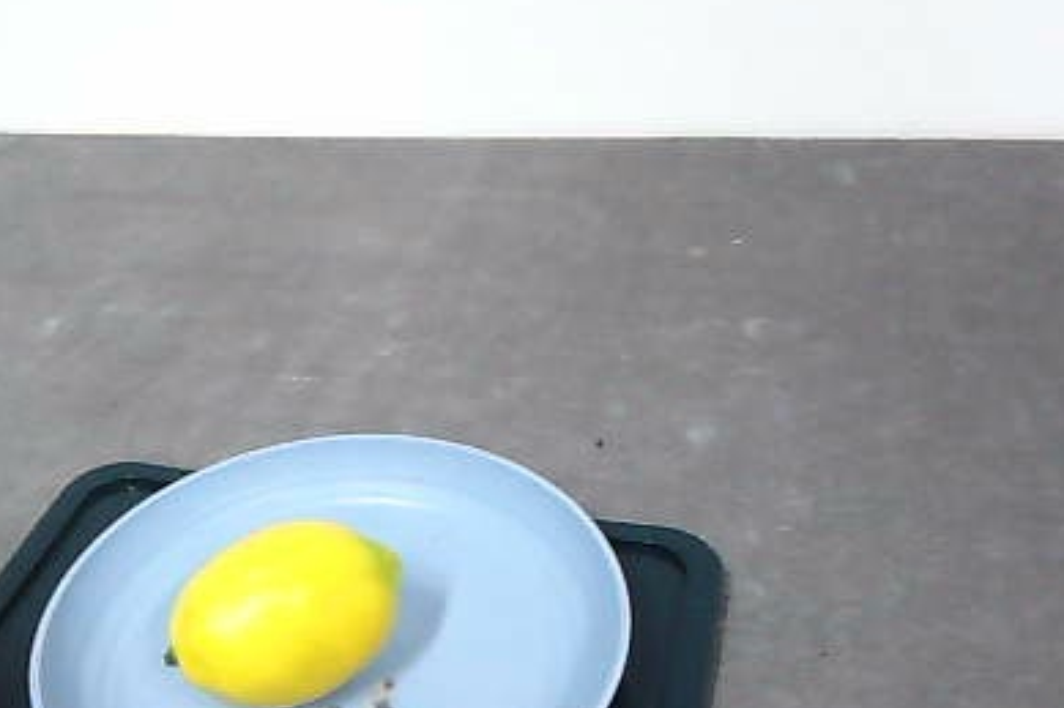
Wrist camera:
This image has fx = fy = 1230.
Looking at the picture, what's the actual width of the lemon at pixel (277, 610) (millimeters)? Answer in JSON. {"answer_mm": 63}
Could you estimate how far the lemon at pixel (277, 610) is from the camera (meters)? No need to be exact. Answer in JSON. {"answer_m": 0.38}
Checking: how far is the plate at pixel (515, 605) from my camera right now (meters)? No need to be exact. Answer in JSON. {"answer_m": 0.43}
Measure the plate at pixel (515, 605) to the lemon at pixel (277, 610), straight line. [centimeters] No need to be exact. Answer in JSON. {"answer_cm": 9}
